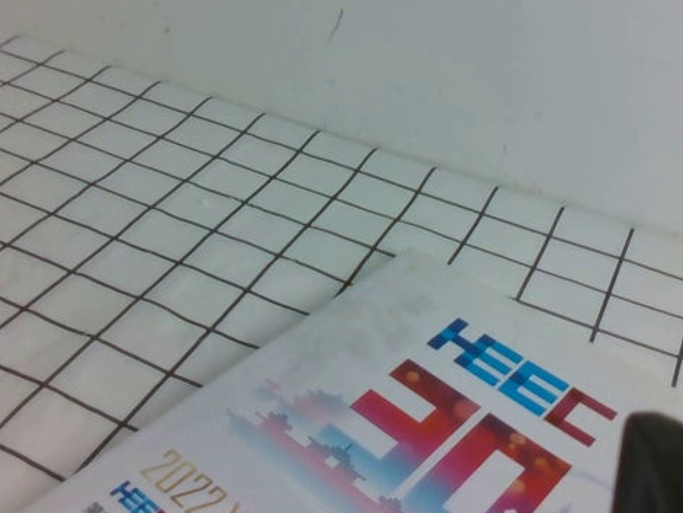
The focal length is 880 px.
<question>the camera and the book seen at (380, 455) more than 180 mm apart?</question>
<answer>yes</answer>
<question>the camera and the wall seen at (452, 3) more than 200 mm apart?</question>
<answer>yes</answer>
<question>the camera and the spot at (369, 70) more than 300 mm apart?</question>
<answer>yes</answer>
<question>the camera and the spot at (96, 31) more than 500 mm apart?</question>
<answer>yes</answer>
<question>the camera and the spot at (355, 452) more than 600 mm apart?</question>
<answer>no</answer>
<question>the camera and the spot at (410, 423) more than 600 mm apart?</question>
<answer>no</answer>
